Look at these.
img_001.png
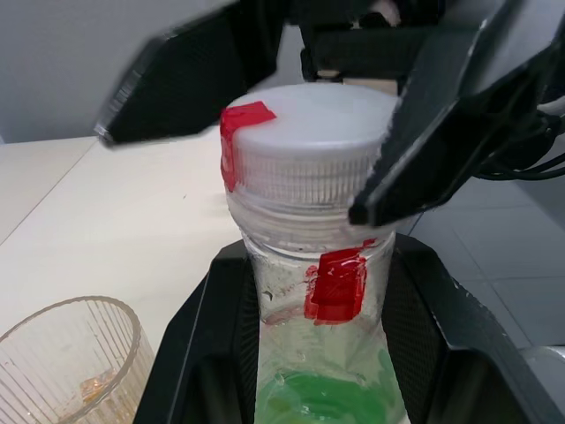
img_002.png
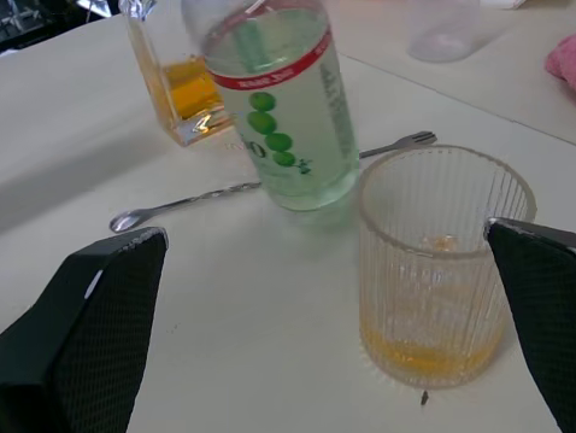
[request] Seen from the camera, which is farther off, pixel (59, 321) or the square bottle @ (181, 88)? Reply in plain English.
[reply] Probably the square bottle @ (181, 88).
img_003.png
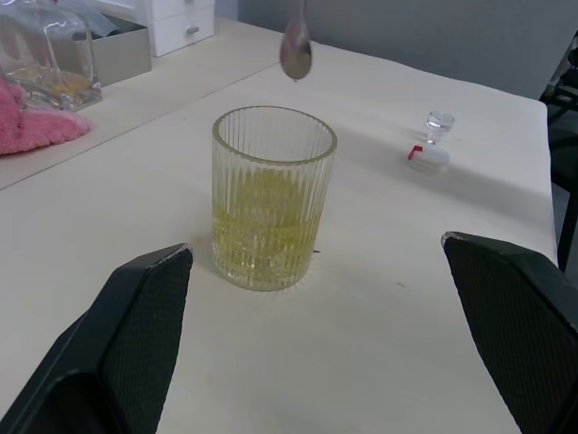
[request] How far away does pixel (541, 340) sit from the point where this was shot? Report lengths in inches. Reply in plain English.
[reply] Around 2.5 inches.
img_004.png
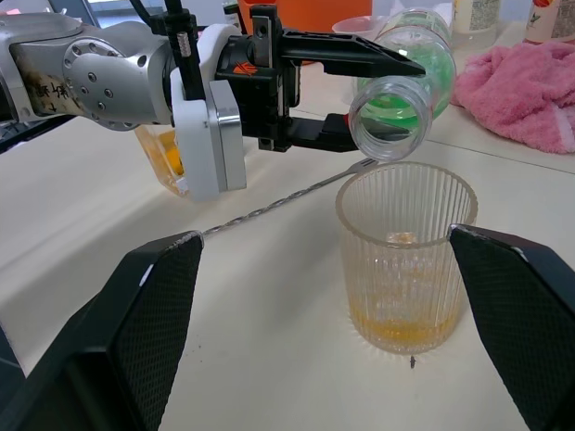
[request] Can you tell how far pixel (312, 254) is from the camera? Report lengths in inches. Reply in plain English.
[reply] It's about 11.3 inches away.
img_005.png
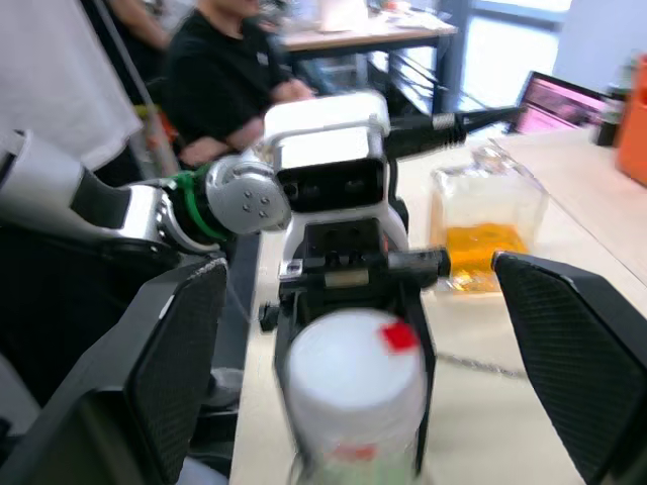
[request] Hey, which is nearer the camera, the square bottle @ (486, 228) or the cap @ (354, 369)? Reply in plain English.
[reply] The nearer one is the cap.
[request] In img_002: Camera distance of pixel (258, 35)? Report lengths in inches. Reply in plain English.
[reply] The depth is 7.9 inches.
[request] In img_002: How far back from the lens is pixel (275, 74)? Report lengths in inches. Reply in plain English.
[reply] It's about 8.3 inches away.
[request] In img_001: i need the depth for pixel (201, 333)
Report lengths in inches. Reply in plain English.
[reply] It's 2.4 inches away.
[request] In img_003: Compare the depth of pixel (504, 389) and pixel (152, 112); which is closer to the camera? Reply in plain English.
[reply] Pixel (504, 389) is nearer.
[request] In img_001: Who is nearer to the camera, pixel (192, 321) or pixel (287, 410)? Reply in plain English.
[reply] pixel (192, 321)
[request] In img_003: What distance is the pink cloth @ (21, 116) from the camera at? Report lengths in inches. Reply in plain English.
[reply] Looks like 12.8 inches.
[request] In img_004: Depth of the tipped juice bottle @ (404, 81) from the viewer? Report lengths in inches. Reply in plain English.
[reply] Estimated at 7.6 inches.
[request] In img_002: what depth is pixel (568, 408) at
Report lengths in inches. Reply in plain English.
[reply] I'd estimate 3.1 inches.
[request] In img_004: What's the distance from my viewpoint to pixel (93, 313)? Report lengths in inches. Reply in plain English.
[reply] About 2.4 inches from the camera.
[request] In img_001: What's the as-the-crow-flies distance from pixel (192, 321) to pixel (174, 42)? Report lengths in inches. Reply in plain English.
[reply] I get 2.5 inches.
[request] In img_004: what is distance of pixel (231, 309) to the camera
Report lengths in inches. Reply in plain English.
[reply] Roughly 10.2 inches from the viewpoint.
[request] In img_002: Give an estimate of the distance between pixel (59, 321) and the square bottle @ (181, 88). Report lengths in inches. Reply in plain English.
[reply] They're about 13.2 inches apart.
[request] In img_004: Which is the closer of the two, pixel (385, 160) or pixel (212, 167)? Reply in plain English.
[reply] Pixel (212, 167) is closest.
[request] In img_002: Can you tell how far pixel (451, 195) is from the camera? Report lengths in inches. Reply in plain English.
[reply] I'd estimate 8.4 inches.
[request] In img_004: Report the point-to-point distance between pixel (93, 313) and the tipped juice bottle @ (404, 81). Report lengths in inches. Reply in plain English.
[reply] Somewhere around 7.3 inches.
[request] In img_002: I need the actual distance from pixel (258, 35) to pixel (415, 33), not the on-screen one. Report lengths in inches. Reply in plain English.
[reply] Straight line: 12.2 inches.
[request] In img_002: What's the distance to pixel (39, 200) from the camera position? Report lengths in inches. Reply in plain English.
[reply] I'd say 14.3 inches.
